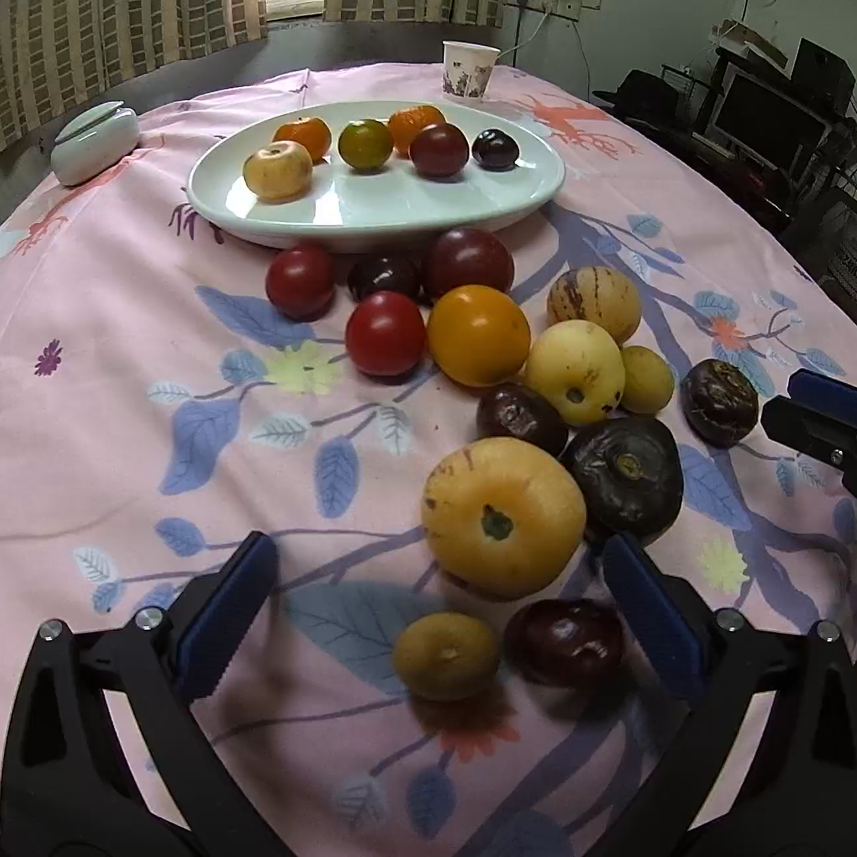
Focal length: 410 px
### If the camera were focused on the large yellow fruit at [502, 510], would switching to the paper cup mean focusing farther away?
yes

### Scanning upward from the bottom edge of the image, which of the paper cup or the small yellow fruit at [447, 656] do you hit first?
the small yellow fruit

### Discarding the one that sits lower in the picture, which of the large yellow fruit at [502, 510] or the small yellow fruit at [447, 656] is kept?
the large yellow fruit

